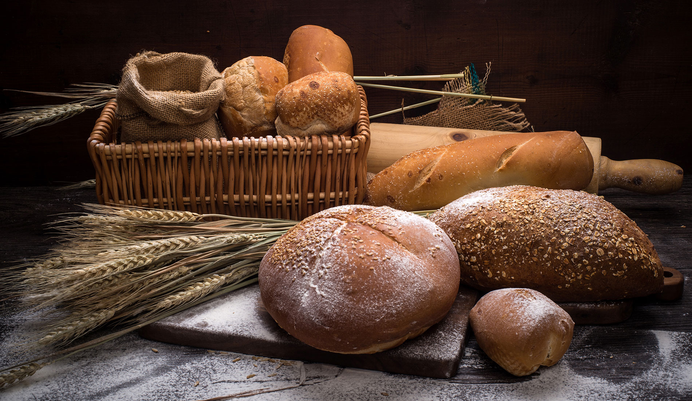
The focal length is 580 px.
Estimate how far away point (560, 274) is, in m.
0.464
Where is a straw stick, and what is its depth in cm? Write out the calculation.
Pixel: (444, 93)
Endpoints: (356, 82), (525, 100)
Apparent size = √((525 - 356)² + (100 - 82)²) = 170 px
Real size ≈ 21.5 cm
Distance = focal length × real size / apparent size = 580 × 21.5 / 170 = 73.4 cm
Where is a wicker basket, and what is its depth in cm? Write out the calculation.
Pixel: (232, 172)
Endpoints: (95, 170), (365, 172)
Apparent size = √((365 - 95)² + (172 - 170)²) = 270 px
Real size ≈ 25.9 cm
Distance = focal length × real size / apparent size = 580 × 25.9 / 270 = 55.6 cm
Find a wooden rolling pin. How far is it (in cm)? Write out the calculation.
Pixel: (602, 167)
Endpoints: (373, 136), (680, 178)
Apparent size = √((680 - 373)² + (178 - 136)²) = 310 px
Real size ≈ 37.0 cm
Distance = focal length × real size / apparent size = 580 × 37.0 / 310 = 69.2 cm
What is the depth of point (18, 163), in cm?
81.5
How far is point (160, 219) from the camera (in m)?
0.494
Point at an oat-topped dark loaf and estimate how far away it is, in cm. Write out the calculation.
Pixel: (550, 244)
Endpoints: (429, 219), (662, 269)
Apparent size = √((662 - 429)² + (269 - 219)²) = 238 px
Real size ≈ 19.5 cm
Distance = focal length × real size / apparent size = 580 × 19.5 / 238 = 47.5 cm
